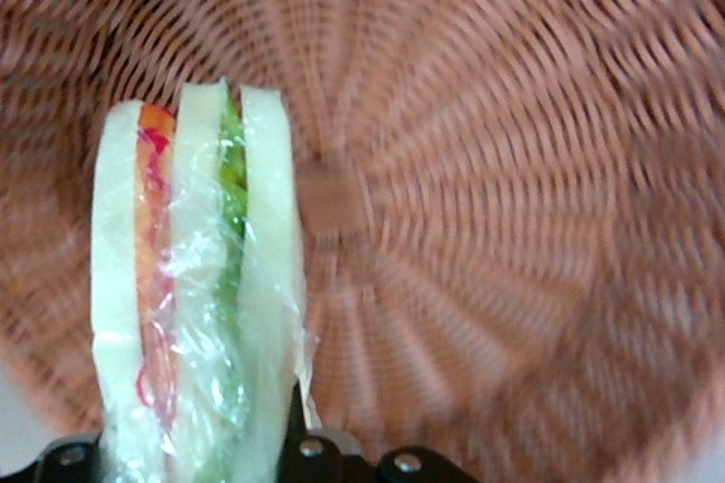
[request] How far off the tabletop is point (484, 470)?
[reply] 32 mm
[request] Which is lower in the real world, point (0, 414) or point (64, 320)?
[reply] Point (0, 414)
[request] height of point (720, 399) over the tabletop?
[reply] 54 mm
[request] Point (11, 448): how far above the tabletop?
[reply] 0 mm
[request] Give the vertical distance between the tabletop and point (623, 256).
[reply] 15 mm
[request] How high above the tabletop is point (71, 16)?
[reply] 30 mm
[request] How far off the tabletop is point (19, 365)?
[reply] 54 mm
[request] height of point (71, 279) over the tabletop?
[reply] 25 mm
